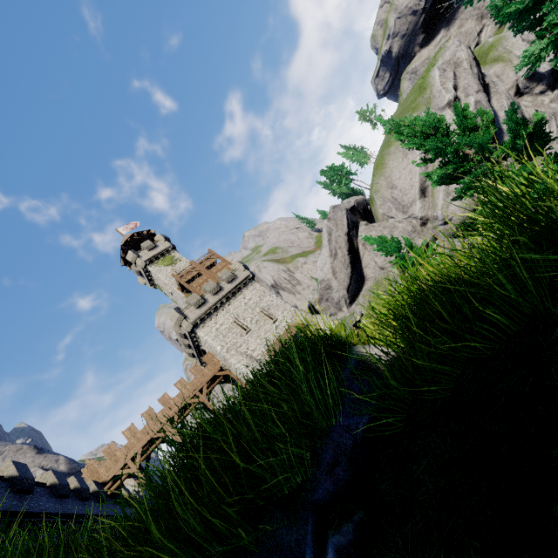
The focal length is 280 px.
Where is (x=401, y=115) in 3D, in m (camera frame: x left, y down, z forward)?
(-19.61, -26.17, 44.66)

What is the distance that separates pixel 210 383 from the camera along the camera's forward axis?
31.9 metres

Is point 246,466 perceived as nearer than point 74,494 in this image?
Yes

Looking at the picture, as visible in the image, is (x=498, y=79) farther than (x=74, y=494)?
Yes

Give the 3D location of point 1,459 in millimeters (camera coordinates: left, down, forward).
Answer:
(71849, 46809, 72188)

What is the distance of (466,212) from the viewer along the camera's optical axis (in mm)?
33750

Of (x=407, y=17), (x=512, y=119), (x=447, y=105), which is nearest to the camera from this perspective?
(x=512, y=119)

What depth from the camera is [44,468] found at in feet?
242

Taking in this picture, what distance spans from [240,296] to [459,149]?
26879 millimetres

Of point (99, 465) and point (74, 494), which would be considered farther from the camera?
point (99, 465)

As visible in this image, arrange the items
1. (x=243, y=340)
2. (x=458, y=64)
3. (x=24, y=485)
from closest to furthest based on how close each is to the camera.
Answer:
(x=24, y=485)
(x=243, y=340)
(x=458, y=64)

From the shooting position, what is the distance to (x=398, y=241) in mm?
31703

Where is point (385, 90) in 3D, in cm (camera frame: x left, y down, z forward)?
(-2962, -5235, 7738)

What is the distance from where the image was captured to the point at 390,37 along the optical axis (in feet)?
214

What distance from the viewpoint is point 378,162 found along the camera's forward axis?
43469 mm

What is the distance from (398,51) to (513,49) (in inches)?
1371

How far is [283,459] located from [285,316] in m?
30.9

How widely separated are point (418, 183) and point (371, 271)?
13125mm

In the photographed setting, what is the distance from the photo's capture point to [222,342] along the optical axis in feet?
99.9

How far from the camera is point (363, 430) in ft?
7.42

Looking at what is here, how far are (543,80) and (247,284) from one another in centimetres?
4876

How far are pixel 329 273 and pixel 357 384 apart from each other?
125 feet

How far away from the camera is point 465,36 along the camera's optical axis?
60.5 meters
